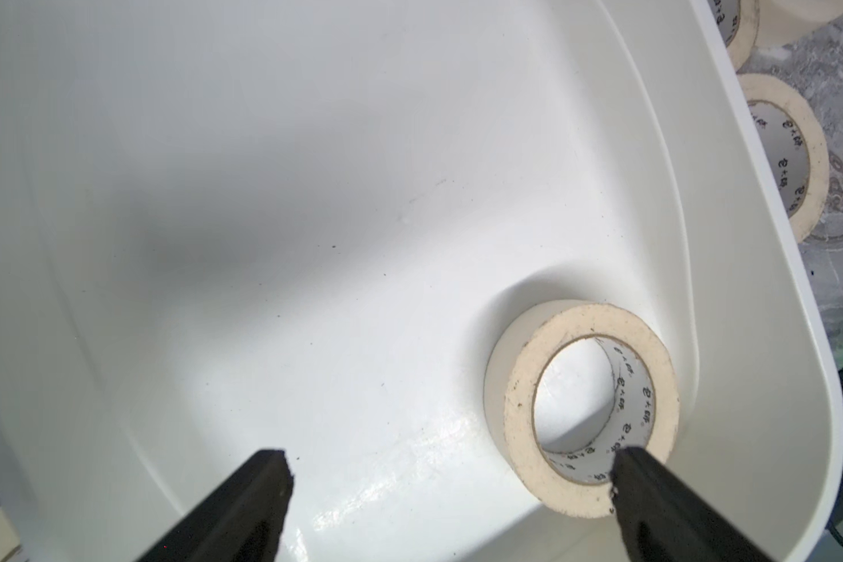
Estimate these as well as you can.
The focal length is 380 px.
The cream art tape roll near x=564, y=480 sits 8.5 in from the camera.
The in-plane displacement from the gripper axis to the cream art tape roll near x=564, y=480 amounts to 2.5 in right and 4.5 in down.
